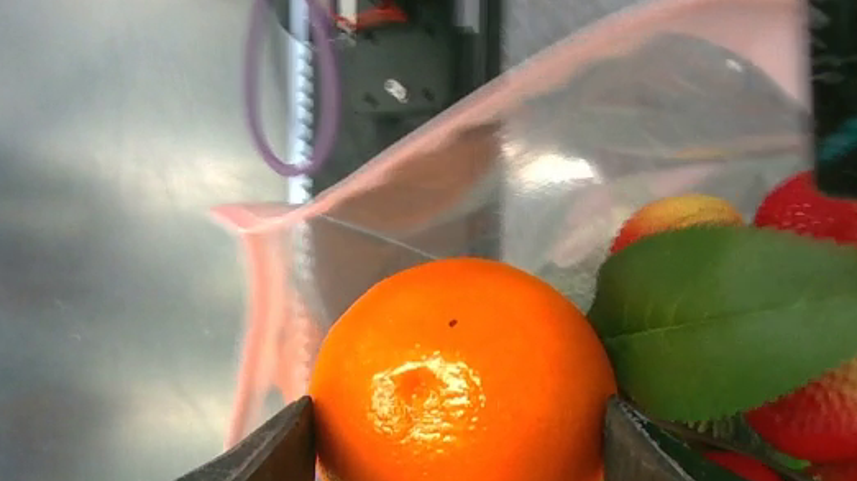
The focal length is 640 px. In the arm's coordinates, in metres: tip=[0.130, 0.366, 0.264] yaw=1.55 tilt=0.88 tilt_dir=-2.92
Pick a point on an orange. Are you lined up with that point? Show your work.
Orange: pixel (463, 384)
Where the gripper would land if lowered straight down: (461, 419)
Offset right in the picture: about 0.007 m
Offset up in the picture: about 0.011 m
Picture right, in the arm's axes = (cos(yaw), sin(yaw)) = (cos(1.55), sin(1.55)) = (0.021, 1.000)
Picture up, in the arm's axes = (-sin(yaw), cos(yaw)) = (-1.000, 0.021)
Move = offset right * picture right + offset up * picture up = 0.007 * (0.021, 1.000) + 0.011 * (-1.000, 0.021) = (-0.011, 0.007) m
New position = tip + move = (0.130, 0.366) + (-0.011, 0.007) = (0.119, 0.373) m
Length of the move = sqrt((-0.011)^2 + 0.007^2) = 0.013 m
Lined up (within 0.02 m)? 0.013 < 0.02, so yes
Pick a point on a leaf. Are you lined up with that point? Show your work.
Leaf: pixel (714, 319)
Where the gripper would land if lowered straight down: (461, 419)
Offset right in the picture: about 0.055 m
Offset up in the picture: about 0.023 m
Picture right, in the arm's axes = (cos(yaw), sin(yaw)) = (cos(1.55), sin(1.55)) = (0.021, 1.000)
Picture up, in the arm's axes = (-sin(yaw), cos(yaw)) = (-1.000, 0.021)
Move = offset right * picture right + offset up * picture up = 0.055 * (0.021, 1.000) + 0.023 * (-1.000, 0.021) = (-0.022, 0.055) m
New position = tip + move = (0.130, 0.366) + (-0.022, 0.055) = (0.108, 0.421) m
Length of the move = sqrt((-0.022)^2 + 0.055^2) = 0.059 m
Lined up (within 0.02 m)? 0.059 >= 0.02, so no
